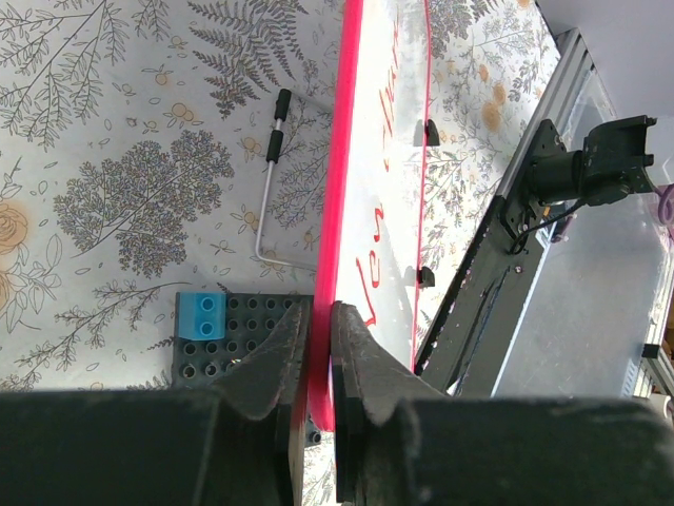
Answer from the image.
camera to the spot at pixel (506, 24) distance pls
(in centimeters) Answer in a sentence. Along the camera's viewing axis, the spot at pixel (506, 24) is 62.0 cm out.
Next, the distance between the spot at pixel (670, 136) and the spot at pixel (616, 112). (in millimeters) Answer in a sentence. The straight-line distance between the spot at pixel (670, 136) and the spot at pixel (616, 112) is 413 mm.
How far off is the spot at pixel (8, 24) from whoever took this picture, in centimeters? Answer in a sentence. In camera coordinates, the spot at pixel (8, 24) has a depth of 27.3 cm.
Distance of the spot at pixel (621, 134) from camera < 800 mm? yep
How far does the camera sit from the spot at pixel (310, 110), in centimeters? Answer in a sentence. Looking through the camera, the spot at pixel (310, 110) is about 40.7 cm away.
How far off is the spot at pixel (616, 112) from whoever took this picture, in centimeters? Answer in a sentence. The spot at pixel (616, 112) sits 83.8 cm from the camera.
